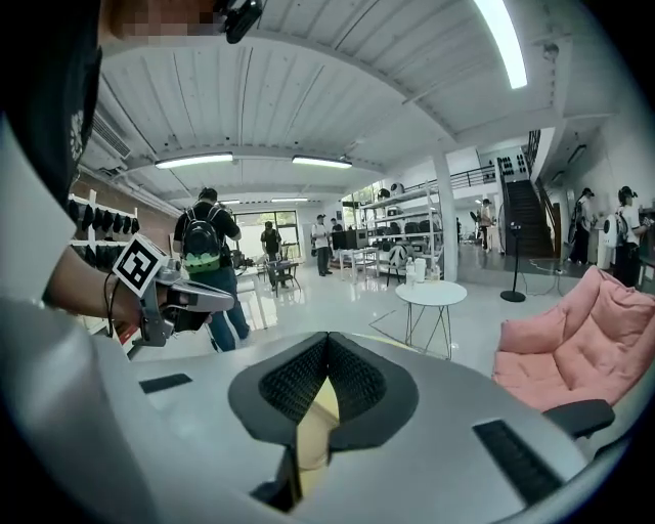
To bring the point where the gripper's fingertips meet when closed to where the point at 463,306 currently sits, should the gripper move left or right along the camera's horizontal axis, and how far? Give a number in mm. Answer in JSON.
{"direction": "right", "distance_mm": 1842}

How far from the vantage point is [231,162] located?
2521 mm

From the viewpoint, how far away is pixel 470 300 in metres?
1.742

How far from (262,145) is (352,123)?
1569mm

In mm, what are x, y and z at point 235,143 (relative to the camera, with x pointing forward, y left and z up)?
(2019, 1564, 1890)

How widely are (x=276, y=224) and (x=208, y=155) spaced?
3337 millimetres

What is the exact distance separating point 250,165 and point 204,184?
5.050 feet

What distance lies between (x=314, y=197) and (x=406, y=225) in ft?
10.104

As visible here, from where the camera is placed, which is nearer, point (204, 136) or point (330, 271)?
point (204, 136)

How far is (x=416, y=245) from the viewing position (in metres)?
2.832

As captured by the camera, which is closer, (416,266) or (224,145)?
(416,266)

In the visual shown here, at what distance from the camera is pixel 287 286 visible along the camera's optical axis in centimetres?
377.0

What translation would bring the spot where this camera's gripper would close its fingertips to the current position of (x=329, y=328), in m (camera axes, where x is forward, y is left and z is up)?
(1.676, -0.009, -0.829)

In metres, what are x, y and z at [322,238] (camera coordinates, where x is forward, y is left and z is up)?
(4.068, 0.160, 0.455)

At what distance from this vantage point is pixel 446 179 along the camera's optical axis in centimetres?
229.5

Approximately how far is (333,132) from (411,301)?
2.707 m

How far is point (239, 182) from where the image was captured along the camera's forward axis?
3.539 metres

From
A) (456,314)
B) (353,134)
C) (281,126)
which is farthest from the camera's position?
(353,134)

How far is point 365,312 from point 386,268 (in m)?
1.984

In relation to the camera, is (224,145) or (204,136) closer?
(204,136)

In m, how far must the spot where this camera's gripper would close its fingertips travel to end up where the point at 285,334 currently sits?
1.956

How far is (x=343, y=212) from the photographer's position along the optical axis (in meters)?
5.167

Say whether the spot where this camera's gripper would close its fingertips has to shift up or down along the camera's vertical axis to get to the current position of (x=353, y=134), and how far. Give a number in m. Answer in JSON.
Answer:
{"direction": "up", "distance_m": 2.155}

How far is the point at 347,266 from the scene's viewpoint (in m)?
4.854

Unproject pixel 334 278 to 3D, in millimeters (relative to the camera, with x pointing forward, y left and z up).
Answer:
(3899, -134, -584)

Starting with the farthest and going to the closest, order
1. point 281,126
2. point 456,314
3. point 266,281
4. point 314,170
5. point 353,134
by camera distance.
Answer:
point 266,281 → point 314,170 → point 353,134 → point 281,126 → point 456,314

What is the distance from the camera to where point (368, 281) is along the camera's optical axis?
10.871ft
